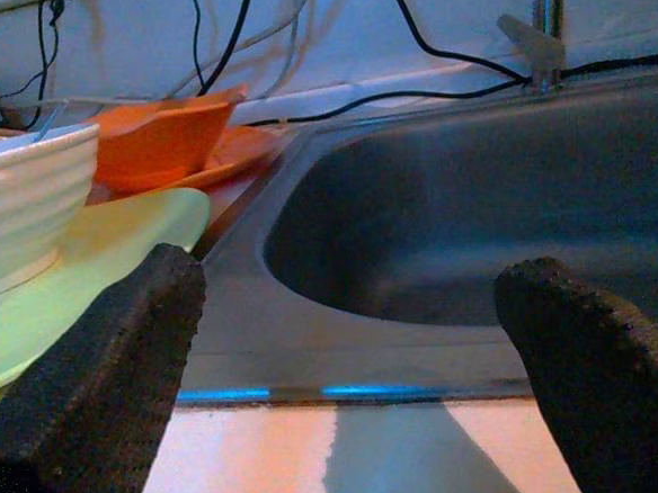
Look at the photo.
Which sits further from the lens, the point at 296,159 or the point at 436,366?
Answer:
point at 296,159
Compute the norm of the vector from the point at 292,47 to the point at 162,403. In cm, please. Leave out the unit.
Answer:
49.1
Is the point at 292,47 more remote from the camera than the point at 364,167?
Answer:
Yep
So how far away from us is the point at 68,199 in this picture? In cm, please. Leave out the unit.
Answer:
21.2
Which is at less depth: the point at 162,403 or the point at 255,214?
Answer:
point at 162,403
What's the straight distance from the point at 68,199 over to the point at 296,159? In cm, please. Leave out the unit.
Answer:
21.0
